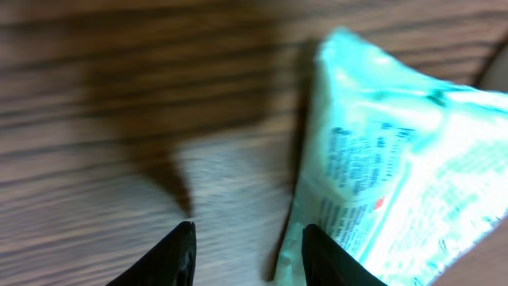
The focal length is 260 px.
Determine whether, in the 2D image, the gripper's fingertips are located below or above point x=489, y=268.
Above.
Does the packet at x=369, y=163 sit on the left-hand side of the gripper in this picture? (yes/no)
No.
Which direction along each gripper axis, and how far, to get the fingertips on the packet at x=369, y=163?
1.7 inches right, then 1.0 inches up, then 0.4 inches forward.
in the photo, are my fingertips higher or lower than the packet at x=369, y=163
Lower.
